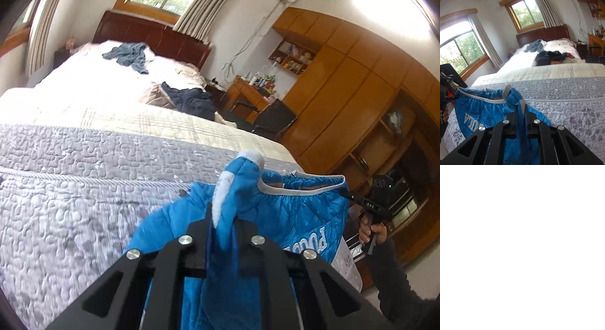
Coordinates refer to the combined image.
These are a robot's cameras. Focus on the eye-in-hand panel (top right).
[request] Which has the lower depth value, the quilted bed at (578, 101) or the spot at pixel (572, 82)?
[reply] the quilted bed at (578, 101)
[request] How far away does the spot at pixel (481, 56) sit from the point where this was shot? Round it. Don't use digits.
[reply] two hundred nine centimetres
[request] Give me the range from the camera to the spot at pixel (494, 61). Round it. Don't use digits.
[reply] two hundred twenty-four centimetres
[request] distance from camera to the spot at pixel (553, 24)? Round it. Don't use digits.
[reply] one hundred eighty centimetres
[request] How far is the spot at pixel (507, 119) from me, looking through this camera? Round it. Don't use digits.
[reply] eight centimetres
[request] How far away from the viewer does the spot at pixel (505, 56) sit? Round it. Don't use digits.
[reply] two hundred ninety-five centimetres
[request] What is the depth value of the spot at pixel (488, 40)? Round it. Don't use digits.
[reply] one hundred ninety-six centimetres
